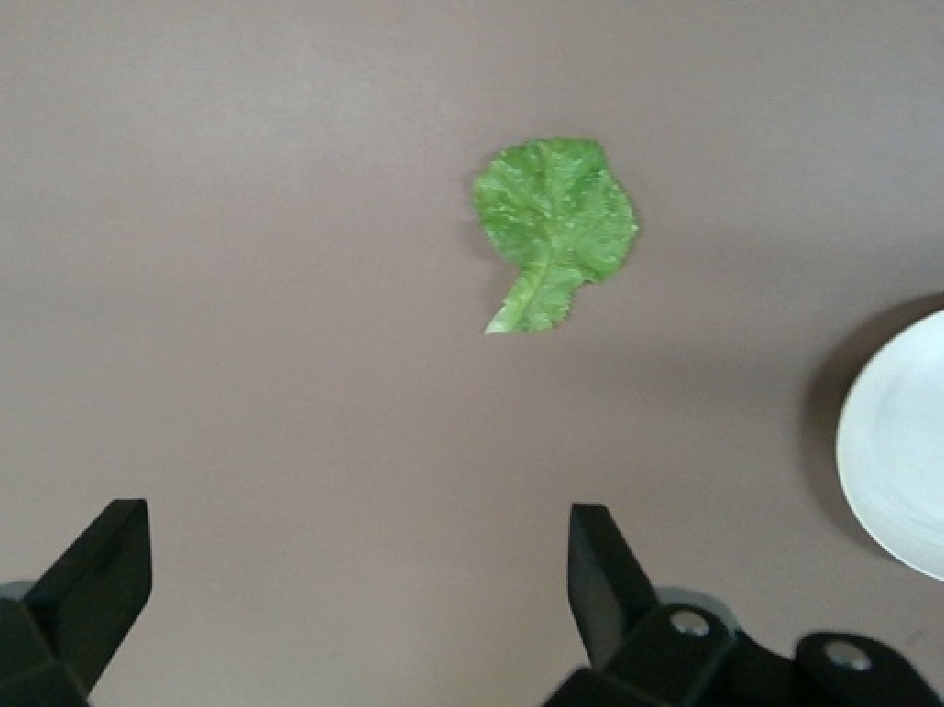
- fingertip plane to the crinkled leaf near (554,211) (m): 0.405
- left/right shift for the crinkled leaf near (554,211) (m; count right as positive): +0.129
